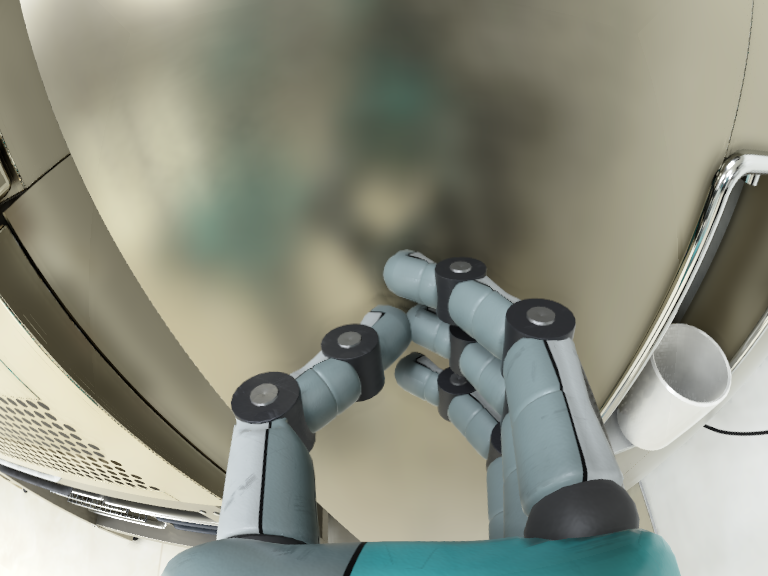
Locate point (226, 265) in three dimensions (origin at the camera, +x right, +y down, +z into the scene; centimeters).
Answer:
(-5.3, -0.8, 12.0)

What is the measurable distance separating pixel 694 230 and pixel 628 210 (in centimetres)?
3.8

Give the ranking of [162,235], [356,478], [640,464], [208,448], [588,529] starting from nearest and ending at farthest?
[588,529] < [162,235] < [356,478] < [208,448] < [640,464]

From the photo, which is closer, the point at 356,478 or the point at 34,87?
the point at 34,87

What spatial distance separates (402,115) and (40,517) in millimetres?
2018

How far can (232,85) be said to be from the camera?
7.9 centimetres

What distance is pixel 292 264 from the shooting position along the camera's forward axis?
118 millimetres

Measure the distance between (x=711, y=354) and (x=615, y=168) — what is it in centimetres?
23.9

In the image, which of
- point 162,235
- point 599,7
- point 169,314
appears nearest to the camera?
point 599,7

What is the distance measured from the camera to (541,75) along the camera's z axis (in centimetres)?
7.6

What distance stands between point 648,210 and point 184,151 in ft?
0.478

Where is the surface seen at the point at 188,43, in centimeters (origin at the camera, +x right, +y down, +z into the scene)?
(-4.8, -6.0, 7.0)

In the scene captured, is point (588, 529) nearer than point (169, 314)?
Yes

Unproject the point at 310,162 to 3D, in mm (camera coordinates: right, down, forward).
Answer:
(-19, -33, 94)

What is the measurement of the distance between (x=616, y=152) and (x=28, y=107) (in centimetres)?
26.6

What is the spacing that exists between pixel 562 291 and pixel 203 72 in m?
0.133

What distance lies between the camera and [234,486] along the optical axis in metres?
0.062

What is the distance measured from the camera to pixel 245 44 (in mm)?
72

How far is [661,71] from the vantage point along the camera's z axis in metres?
0.071

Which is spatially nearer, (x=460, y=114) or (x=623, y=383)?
(x=460, y=114)

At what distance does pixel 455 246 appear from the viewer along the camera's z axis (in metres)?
0.112

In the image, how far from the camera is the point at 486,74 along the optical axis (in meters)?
0.077

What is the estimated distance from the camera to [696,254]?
4.27 inches
